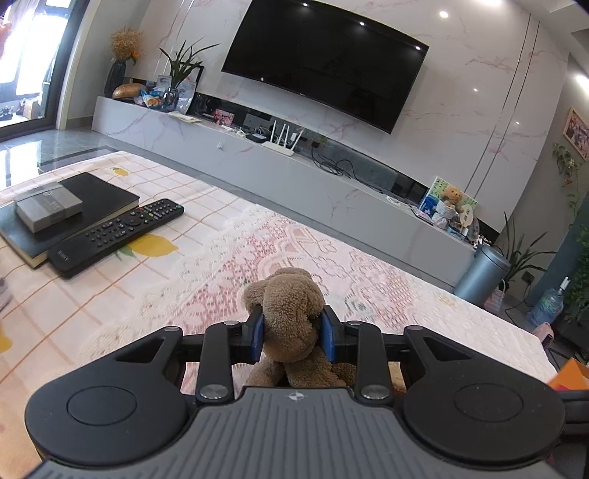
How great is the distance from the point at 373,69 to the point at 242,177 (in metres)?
1.08

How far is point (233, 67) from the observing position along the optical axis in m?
1.52

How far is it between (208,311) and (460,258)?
1805mm

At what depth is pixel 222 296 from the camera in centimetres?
28.8

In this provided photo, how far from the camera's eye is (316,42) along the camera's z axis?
1370mm

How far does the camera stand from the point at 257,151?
159.3 cm

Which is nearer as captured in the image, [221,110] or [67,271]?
[67,271]

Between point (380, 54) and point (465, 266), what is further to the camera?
point (465, 266)

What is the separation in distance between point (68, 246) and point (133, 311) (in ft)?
0.38

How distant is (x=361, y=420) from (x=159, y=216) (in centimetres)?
36.7

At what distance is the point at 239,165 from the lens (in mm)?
1649

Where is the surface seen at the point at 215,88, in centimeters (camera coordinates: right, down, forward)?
(-58.6, -113.1, 169.8)

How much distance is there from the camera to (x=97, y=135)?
167.7cm

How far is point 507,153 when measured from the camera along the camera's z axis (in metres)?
1.47

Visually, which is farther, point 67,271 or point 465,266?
point 465,266

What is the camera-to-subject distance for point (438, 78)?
1.38 meters

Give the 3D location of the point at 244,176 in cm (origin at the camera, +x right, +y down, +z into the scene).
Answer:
(-33.0, -43.0, 167.3)
